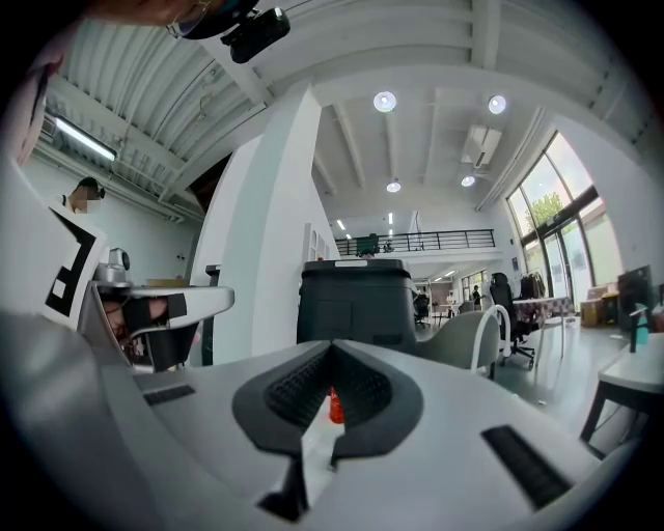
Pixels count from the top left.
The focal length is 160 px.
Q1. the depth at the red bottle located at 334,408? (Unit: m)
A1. about 0.35 m

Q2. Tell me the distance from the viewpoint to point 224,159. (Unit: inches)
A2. about 57 in

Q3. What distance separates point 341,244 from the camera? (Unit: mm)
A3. about 6144 mm

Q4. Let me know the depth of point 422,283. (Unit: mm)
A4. about 5545 mm

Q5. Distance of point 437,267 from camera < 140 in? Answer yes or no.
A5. no

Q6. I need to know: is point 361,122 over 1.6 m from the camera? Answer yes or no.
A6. yes

